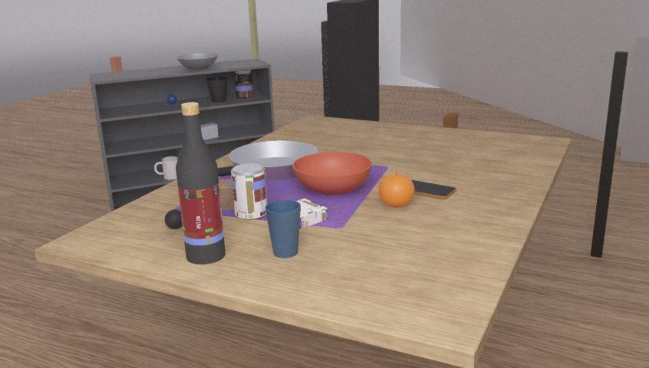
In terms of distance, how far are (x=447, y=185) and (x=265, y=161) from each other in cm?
51.9

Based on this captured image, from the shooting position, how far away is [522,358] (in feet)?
6.596

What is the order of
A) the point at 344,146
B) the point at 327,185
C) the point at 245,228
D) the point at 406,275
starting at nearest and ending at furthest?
the point at 406,275 < the point at 245,228 < the point at 327,185 < the point at 344,146

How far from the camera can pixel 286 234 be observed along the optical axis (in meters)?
1.202

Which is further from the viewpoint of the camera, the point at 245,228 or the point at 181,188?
the point at 245,228

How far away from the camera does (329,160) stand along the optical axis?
1637 millimetres

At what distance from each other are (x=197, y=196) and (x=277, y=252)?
0.188 meters

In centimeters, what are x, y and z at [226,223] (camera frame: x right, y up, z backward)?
(-21.3, -8.6, -139.2)

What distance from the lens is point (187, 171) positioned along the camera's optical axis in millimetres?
1147

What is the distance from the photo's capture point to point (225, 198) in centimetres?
145.1

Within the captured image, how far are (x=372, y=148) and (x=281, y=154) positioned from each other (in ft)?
0.898

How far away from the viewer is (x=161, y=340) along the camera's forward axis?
216.9cm

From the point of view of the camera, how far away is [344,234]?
4.314ft

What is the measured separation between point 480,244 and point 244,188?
506 millimetres

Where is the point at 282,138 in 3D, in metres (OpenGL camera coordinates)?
(-0.132, 0.144, -2.018)

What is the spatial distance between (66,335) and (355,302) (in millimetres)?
1535

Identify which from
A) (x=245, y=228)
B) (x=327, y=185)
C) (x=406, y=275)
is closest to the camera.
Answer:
(x=406, y=275)

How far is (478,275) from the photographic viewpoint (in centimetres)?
113.4

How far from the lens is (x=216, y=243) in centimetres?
120.9

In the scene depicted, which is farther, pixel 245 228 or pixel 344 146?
pixel 344 146

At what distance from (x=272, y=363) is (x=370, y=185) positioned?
773 mm

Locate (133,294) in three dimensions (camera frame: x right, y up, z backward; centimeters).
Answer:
(-74.1, -42.9, -247.3)

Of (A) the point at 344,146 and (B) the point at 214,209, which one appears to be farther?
(A) the point at 344,146
